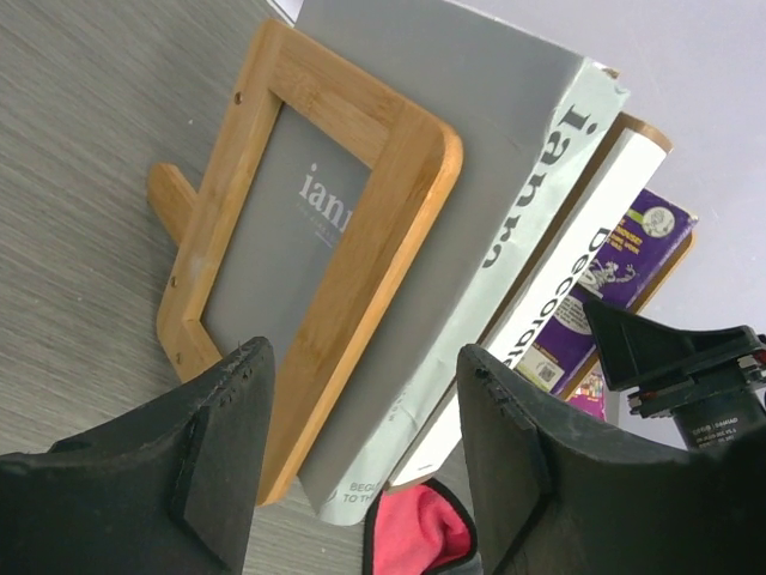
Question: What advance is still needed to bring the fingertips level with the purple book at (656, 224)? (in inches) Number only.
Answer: 8.3

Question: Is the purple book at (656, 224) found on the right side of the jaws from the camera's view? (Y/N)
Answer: Y.

